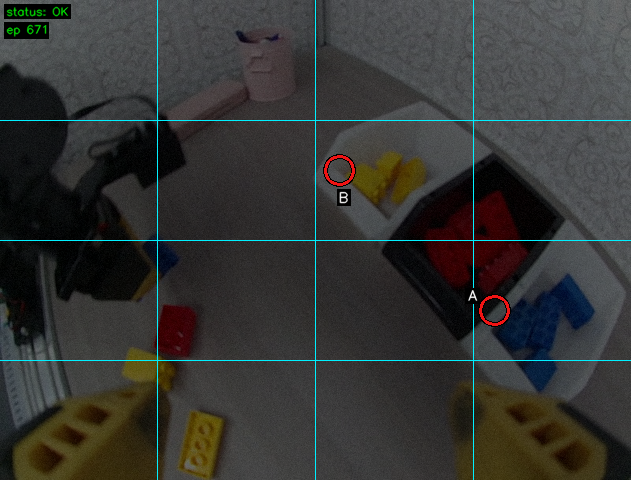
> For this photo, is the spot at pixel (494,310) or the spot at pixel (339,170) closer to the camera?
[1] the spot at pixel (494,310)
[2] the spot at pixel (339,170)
1
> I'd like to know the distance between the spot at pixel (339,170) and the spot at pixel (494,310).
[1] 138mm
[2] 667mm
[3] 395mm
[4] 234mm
4
